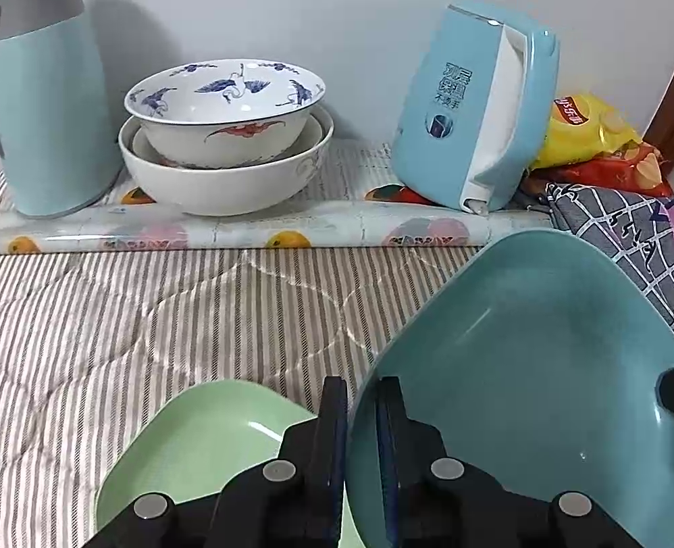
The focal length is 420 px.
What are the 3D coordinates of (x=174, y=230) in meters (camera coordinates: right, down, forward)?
(-0.134, -0.036, 0.323)

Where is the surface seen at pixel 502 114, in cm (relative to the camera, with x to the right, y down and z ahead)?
(14.1, -13.9, 32.0)

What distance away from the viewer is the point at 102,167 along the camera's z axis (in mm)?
356

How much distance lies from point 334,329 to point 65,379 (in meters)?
0.206

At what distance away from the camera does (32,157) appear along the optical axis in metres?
0.289

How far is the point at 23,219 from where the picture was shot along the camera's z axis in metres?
0.319

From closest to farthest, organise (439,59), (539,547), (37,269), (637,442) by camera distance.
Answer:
1. (539,547)
2. (637,442)
3. (37,269)
4. (439,59)

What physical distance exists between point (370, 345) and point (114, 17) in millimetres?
420

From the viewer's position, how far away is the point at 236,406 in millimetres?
229

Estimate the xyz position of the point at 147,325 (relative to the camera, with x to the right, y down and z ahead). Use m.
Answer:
(-0.142, 0.037, 0.286)

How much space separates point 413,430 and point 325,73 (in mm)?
436

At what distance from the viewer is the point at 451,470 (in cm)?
7.5

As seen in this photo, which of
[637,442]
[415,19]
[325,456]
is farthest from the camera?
[415,19]

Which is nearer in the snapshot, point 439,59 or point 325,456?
point 325,456

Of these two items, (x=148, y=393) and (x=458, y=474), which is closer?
(x=458, y=474)

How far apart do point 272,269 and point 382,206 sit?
119 millimetres

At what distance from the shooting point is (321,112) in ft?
1.246

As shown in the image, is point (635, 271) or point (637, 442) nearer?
point (637, 442)

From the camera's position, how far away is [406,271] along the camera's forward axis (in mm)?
354

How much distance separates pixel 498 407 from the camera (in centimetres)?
13.9

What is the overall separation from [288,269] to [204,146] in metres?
0.119

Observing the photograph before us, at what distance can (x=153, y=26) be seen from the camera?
0.354 metres

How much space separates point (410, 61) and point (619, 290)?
1.283 ft
